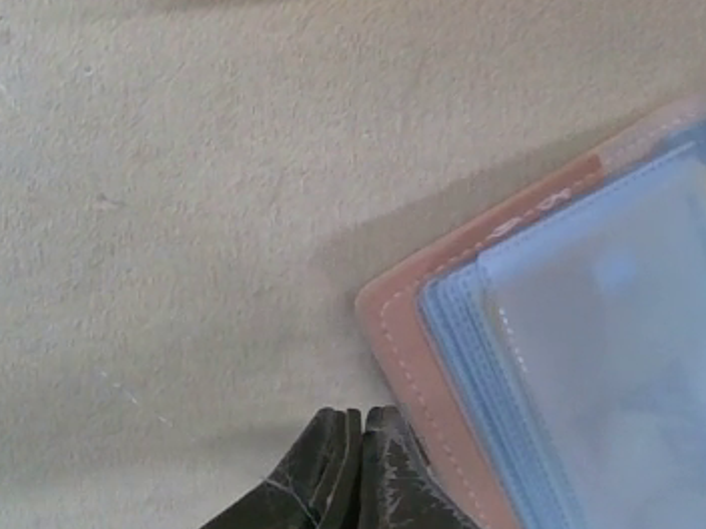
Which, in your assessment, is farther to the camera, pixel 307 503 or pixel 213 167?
pixel 213 167

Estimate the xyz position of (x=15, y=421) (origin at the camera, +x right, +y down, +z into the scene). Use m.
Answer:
(-0.066, 0.031, 0.171)

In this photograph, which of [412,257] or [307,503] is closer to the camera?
[307,503]

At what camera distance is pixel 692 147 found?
0.171 m

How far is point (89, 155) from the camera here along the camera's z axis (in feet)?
0.534

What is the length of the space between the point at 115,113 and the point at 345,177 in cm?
4.5

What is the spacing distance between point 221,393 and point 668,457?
0.093 meters

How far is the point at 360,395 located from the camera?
0.595 feet

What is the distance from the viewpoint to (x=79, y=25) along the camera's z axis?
6.21 inches

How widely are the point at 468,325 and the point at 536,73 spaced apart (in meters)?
0.053

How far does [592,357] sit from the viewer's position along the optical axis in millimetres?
167

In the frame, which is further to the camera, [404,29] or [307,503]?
[404,29]

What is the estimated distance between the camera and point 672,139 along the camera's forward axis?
0.589 ft

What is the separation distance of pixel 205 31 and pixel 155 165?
27 mm

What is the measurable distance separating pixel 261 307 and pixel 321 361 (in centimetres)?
1.7

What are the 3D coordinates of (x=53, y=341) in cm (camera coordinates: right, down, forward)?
(-5.7, 1.5, 16.9)

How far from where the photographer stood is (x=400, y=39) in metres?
0.167

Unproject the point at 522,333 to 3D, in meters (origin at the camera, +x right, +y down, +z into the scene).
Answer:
(0.033, 0.013, 0.163)

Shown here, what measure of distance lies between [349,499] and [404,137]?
0.295ft

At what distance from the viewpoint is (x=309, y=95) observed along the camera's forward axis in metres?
0.167

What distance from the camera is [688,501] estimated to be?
17.7cm
